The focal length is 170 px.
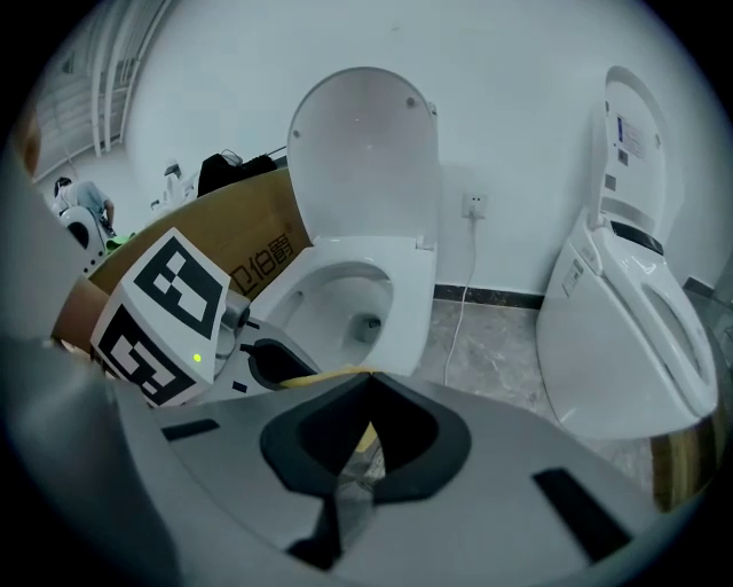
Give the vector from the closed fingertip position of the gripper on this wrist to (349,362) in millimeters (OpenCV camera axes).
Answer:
(-51, 139, 335)

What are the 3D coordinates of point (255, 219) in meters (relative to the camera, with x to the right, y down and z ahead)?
(-0.323, -0.200, 0.411)

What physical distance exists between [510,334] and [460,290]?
29.8 cm

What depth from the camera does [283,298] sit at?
0.353 metres

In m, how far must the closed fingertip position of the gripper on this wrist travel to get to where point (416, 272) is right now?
0.260

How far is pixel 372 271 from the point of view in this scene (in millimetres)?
454

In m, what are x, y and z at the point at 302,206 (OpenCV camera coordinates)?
(-0.191, -0.234, 0.434)

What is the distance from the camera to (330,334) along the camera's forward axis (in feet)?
1.557

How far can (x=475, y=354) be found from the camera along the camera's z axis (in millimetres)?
603

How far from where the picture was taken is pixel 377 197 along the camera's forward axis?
368mm

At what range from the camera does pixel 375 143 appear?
29.6 cm

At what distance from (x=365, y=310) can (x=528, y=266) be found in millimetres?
687

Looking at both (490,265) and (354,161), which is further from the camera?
(490,265)

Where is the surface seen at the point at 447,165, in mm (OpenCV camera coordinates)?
(243, -404, 459)

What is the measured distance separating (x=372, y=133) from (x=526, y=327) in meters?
0.924

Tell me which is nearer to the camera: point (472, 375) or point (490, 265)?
point (472, 375)

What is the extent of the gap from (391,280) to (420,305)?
9.0cm

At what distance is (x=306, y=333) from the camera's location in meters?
0.433

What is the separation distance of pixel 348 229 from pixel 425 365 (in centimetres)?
55.0

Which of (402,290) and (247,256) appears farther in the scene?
(247,256)

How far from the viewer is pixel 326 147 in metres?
0.323

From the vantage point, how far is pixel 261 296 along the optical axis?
35.0 cm

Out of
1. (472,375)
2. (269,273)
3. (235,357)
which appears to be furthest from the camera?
(472,375)

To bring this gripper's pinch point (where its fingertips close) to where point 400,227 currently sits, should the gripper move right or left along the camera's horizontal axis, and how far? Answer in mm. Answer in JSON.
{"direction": "right", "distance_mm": 75}

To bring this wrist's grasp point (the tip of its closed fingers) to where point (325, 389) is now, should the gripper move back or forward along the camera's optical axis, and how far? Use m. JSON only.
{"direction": "back", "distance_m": 0.027}

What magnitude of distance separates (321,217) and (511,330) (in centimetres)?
87.0

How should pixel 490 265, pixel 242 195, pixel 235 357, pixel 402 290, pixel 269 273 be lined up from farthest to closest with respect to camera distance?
1. pixel 490 265
2. pixel 269 273
3. pixel 242 195
4. pixel 402 290
5. pixel 235 357
